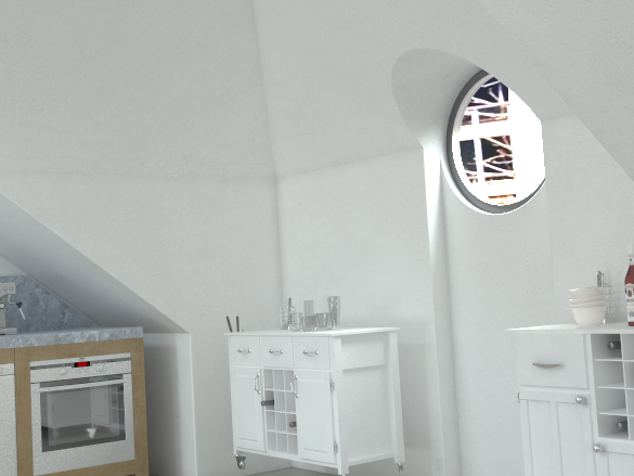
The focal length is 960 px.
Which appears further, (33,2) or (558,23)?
(33,2)

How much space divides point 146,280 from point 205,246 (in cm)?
46

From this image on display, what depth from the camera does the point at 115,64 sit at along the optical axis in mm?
5048

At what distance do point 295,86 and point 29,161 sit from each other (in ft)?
5.06

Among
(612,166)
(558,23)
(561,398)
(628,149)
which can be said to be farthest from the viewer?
(612,166)

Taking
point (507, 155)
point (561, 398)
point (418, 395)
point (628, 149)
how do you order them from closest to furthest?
point (628, 149), point (561, 398), point (418, 395), point (507, 155)

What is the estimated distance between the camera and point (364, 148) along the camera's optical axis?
5555mm

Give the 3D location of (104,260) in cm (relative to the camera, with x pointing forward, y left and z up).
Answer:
(554, 123, -13)

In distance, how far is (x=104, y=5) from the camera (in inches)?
184

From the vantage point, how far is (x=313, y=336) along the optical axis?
5005mm

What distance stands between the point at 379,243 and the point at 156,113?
148 cm

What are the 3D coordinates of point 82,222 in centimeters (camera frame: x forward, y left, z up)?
(548, 134, 9)

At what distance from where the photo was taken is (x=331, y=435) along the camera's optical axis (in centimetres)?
488

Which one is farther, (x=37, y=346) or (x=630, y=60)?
(x=37, y=346)

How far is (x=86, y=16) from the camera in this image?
185 inches

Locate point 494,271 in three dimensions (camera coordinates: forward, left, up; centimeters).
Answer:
(505, -93, -17)

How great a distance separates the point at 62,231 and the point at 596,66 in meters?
3.72

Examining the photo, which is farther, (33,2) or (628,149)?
(33,2)

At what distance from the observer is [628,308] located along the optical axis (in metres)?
3.92

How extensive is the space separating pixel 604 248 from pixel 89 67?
2.74 m

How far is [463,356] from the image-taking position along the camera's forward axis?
5.24 metres

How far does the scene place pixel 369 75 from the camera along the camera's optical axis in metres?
5.02

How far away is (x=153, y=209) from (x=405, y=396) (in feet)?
6.08
